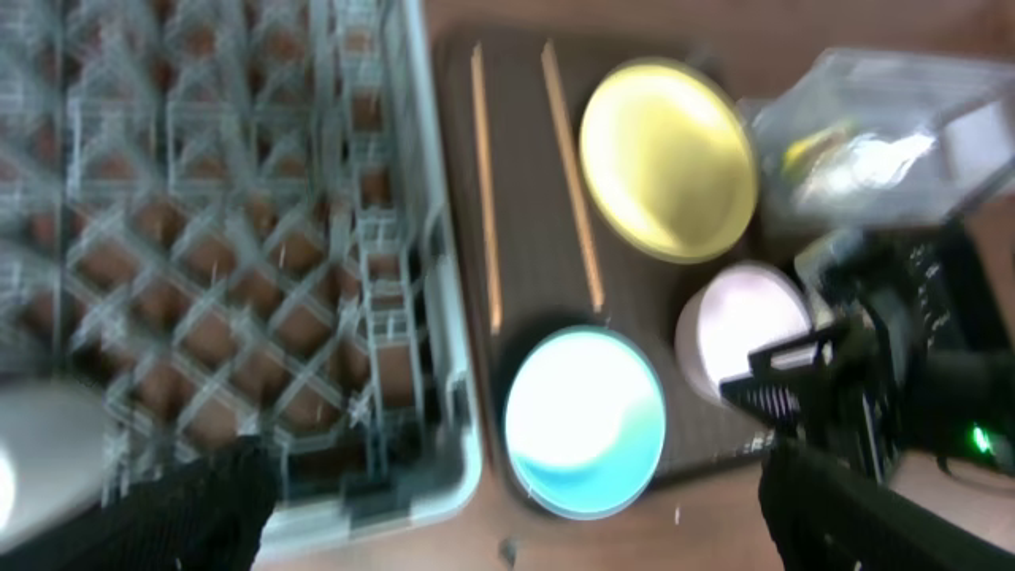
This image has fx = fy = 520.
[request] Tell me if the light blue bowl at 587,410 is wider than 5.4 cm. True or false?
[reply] true
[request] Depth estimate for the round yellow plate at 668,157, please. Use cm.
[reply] 48.2 cm
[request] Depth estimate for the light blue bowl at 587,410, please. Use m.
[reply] 0.394 m
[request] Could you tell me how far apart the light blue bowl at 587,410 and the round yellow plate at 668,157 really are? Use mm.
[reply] 249 mm
